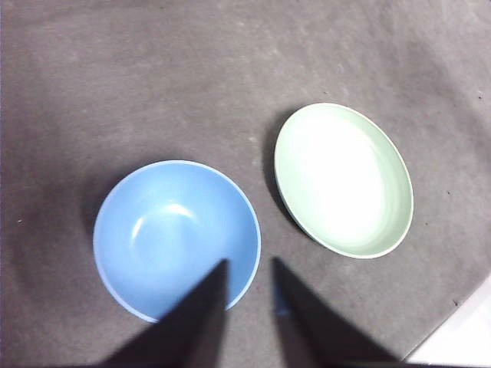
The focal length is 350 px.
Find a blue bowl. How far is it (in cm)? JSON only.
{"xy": [174, 218], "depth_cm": 33.9}
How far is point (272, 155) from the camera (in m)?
0.421
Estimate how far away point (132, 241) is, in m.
0.315
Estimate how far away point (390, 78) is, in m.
0.569
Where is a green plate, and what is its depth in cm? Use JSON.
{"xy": [343, 179], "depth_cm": 44.7}
